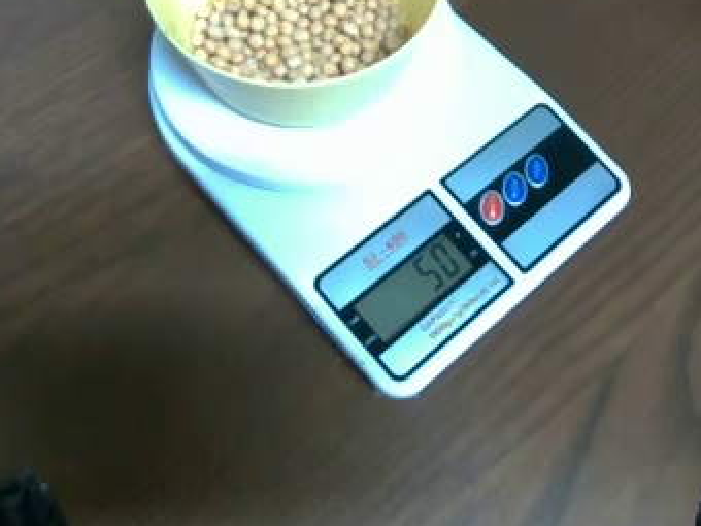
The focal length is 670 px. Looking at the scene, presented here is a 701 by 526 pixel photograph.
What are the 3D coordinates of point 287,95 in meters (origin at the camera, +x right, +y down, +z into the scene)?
(-0.023, -0.061, 0.249)

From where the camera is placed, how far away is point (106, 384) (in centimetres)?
28.0

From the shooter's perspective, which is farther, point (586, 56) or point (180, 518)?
point (586, 56)

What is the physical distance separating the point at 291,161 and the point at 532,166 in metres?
0.108

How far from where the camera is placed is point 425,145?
29.9cm

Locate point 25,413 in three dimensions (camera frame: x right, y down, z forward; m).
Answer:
(-0.131, 0.061, 0.275)

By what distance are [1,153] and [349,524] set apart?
236mm

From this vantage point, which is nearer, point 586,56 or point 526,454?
point 526,454

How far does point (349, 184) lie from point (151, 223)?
94 millimetres

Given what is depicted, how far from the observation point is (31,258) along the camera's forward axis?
0.303m

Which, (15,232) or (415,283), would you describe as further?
(15,232)

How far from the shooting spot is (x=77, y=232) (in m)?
0.309

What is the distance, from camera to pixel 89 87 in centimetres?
34.1

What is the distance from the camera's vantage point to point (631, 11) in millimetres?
362

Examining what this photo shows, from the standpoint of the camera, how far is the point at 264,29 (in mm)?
288

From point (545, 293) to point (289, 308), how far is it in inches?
4.46

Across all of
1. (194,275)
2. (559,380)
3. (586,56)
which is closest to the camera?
(559,380)

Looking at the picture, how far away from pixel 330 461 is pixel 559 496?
0.092 metres

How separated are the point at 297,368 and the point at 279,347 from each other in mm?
12

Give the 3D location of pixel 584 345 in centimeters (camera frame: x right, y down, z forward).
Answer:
(10.2, 3.6, 28.4)

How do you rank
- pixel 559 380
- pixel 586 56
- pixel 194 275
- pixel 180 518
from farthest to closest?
pixel 586 56 → pixel 194 275 → pixel 559 380 → pixel 180 518

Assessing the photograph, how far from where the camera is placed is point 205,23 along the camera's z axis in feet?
0.942

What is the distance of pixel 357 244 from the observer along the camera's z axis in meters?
0.281
